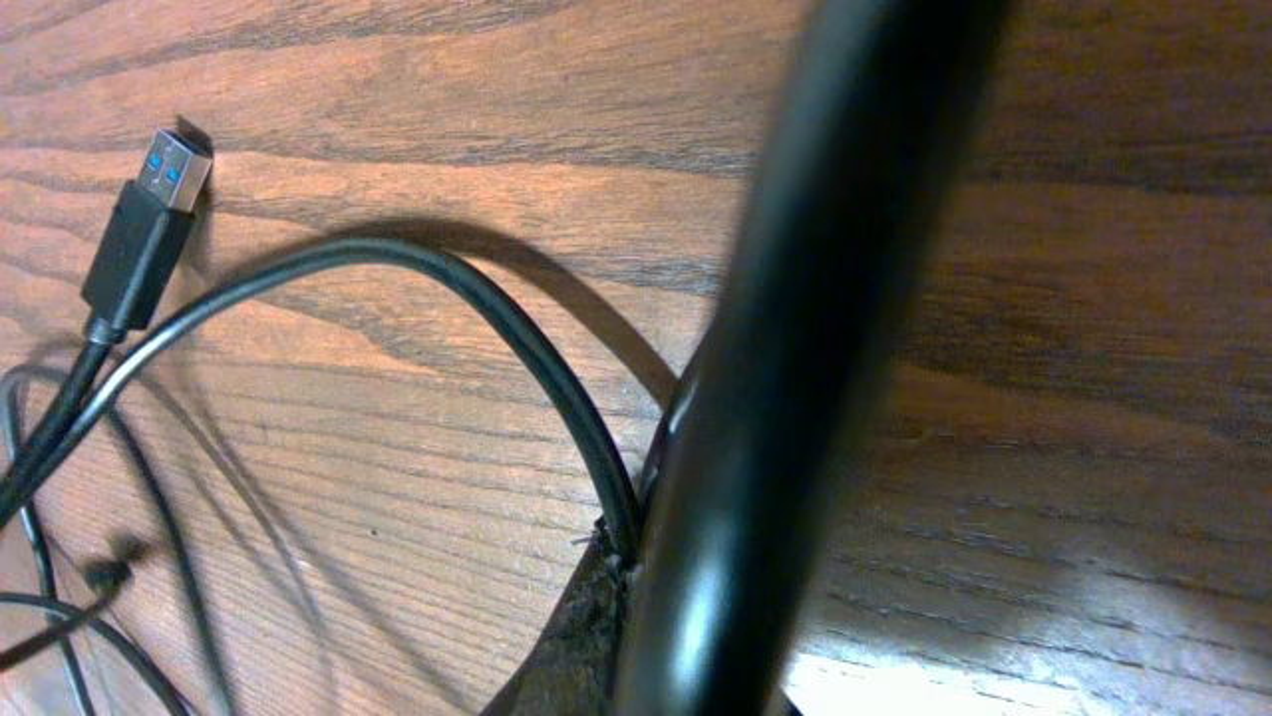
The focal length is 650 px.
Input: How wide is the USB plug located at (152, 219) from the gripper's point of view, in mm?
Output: approx. 16 mm
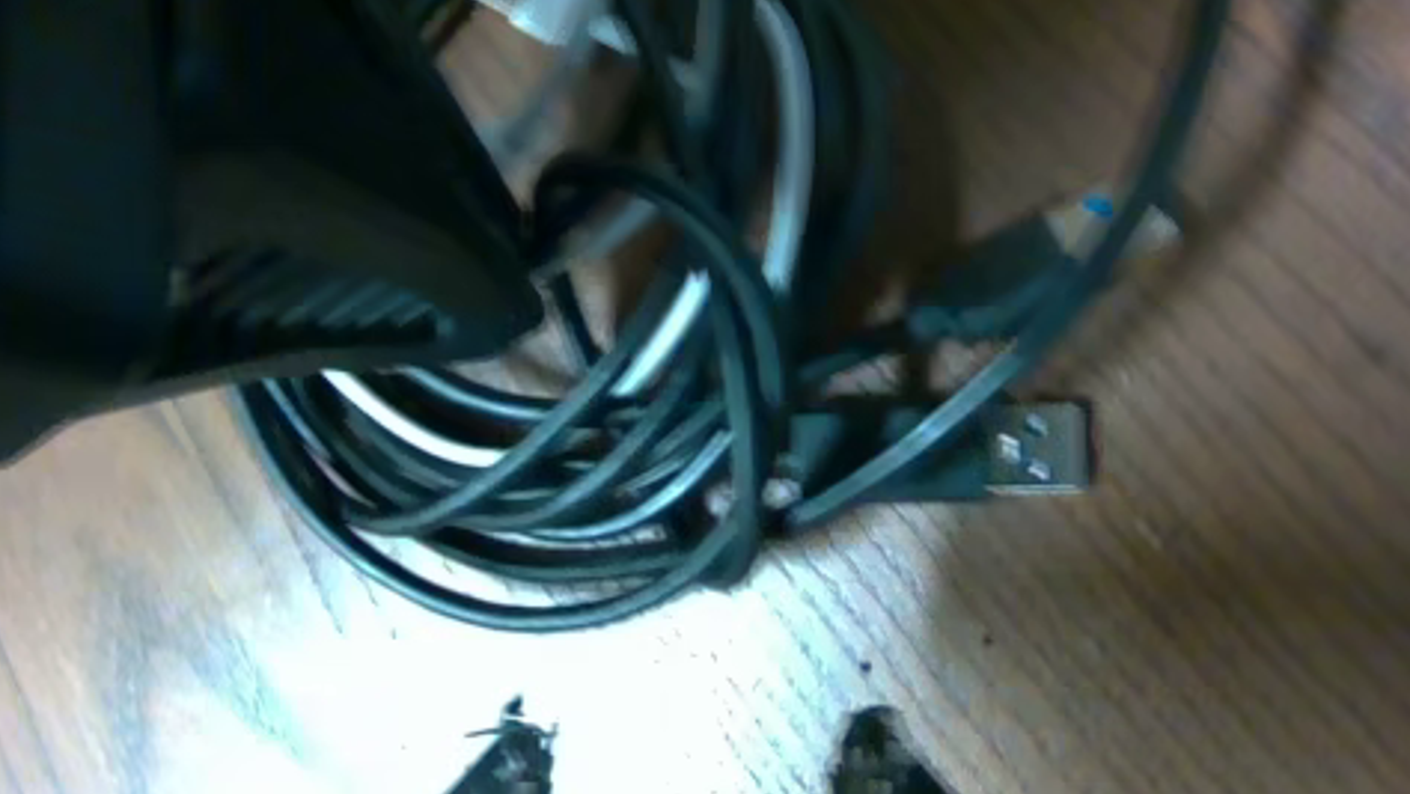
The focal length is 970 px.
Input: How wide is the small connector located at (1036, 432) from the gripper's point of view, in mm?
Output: approx. 14 mm
